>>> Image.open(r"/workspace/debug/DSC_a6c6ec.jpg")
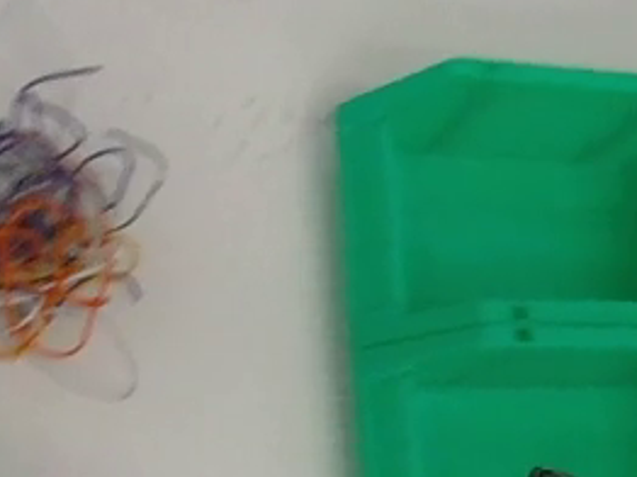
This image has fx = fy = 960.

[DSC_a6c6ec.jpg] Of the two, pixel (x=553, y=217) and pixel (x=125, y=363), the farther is pixel (x=553, y=217).
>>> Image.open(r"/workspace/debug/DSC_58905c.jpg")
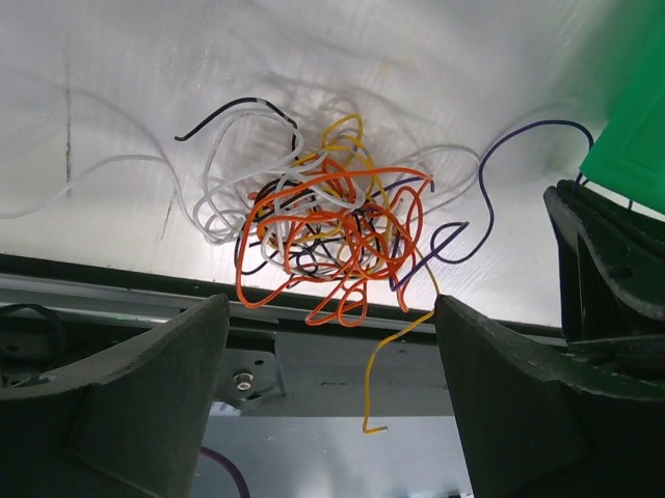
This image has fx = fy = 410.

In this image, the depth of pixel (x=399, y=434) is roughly 0.473m.
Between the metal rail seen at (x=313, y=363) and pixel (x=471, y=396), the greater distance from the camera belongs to the metal rail seen at (x=313, y=363).
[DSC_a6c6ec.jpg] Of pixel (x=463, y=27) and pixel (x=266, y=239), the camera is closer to pixel (x=266, y=239).
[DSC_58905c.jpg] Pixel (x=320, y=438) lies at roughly 0.434m from the camera.
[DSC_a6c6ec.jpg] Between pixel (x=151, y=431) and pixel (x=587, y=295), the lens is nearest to pixel (x=151, y=431).
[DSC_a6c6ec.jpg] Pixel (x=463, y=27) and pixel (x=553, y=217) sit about 0.119m from each other.
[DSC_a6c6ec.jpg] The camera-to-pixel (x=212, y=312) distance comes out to 0.449m.
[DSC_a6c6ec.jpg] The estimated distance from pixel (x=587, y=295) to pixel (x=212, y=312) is 0.196m.
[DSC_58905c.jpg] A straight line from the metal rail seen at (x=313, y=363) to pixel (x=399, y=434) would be 0.223m long.
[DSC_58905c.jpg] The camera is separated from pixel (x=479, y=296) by 0.293m.
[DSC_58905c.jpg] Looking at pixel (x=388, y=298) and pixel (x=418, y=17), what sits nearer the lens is pixel (x=418, y=17).
